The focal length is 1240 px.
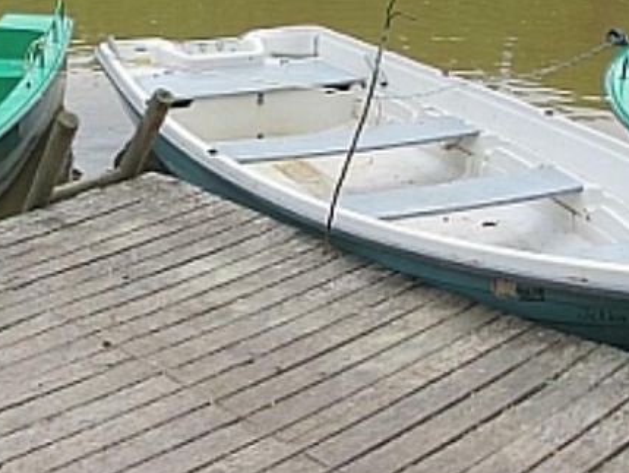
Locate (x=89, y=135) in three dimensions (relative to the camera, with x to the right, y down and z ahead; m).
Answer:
(-1.50, -0.67, 8.19)

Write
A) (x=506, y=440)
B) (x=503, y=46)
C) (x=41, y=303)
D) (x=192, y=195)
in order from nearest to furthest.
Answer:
(x=506, y=440)
(x=41, y=303)
(x=192, y=195)
(x=503, y=46)

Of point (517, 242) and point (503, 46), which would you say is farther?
point (503, 46)

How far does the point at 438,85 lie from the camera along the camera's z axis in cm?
646

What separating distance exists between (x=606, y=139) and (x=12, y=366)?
274 cm

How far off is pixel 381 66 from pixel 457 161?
3.09ft

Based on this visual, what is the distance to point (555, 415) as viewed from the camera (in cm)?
403

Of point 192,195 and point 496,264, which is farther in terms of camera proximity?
point 192,195

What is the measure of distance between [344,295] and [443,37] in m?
6.50

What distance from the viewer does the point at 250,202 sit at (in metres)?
5.50

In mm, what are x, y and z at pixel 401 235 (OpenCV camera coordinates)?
(322, -8, 4722)

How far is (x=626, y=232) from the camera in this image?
5111 mm

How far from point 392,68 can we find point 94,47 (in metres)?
4.27

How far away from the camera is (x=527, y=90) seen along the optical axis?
942cm

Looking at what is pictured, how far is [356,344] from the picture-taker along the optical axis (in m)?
4.43

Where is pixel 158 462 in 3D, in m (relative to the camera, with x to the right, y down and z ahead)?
(-0.46, 0.66, 3.71)

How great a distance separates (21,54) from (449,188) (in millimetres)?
3391

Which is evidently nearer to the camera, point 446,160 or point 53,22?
point 446,160

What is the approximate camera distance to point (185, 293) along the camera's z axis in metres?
4.77

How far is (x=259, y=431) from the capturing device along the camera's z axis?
3892mm

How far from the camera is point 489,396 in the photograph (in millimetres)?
4123

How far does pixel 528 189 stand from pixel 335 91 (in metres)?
1.92

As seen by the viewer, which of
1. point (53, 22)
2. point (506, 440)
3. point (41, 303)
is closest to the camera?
point (506, 440)
